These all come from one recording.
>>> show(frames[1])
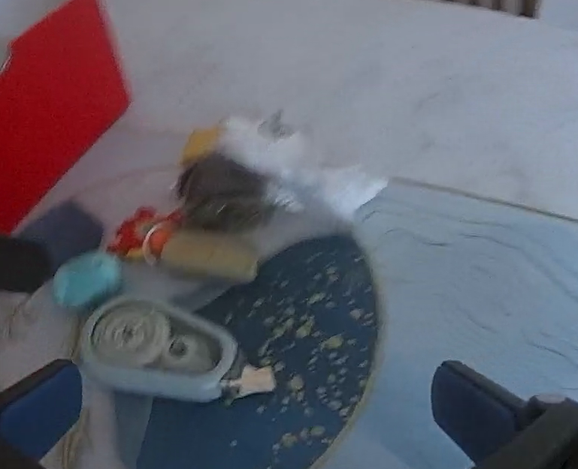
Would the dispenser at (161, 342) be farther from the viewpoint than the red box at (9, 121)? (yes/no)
No.
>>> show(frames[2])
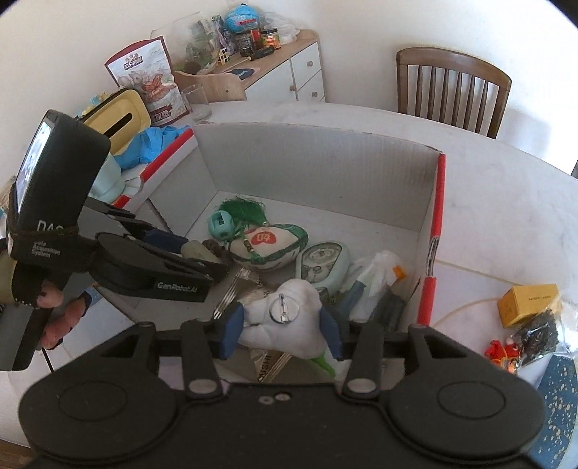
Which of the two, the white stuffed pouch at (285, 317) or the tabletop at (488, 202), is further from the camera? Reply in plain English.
Of the white stuffed pouch at (285, 317) and the tabletop at (488, 202), the one farther from the camera is the tabletop.
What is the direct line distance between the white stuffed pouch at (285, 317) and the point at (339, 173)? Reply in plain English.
The distance from the white stuffed pouch at (285, 317) to the point at (339, 173) is 178 mm.
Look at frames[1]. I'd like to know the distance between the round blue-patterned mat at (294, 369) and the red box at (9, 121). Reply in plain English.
The red box at (9, 121) lies at a distance from the round blue-patterned mat at (294, 369) of about 240 mm.
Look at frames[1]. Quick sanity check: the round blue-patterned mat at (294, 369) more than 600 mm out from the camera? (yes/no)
No.
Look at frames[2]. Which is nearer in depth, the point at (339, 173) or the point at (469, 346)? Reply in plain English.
In the depth comparison of the point at (339, 173) and the point at (469, 346), the closer one is the point at (469, 346).
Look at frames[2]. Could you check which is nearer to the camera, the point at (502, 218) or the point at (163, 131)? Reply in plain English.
Of the point at (502, 218) and the point at (163, 131), the camera is closer to the point at (502, 218).
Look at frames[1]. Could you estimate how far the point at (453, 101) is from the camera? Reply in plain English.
As far as I can tell, the point at (453, 101) is 410 mm from the camera.
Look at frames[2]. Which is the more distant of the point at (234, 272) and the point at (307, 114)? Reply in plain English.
Looking at the point at (234, 272) and the point at (307, 114), the one further back is the point at (307, 114).
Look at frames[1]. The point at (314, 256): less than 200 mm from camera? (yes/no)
No.
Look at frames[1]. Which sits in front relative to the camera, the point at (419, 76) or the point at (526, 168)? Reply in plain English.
Depth-wise, of the point at (419, 76) and the point at (526, 168), the nearer is the point at (526, 168).
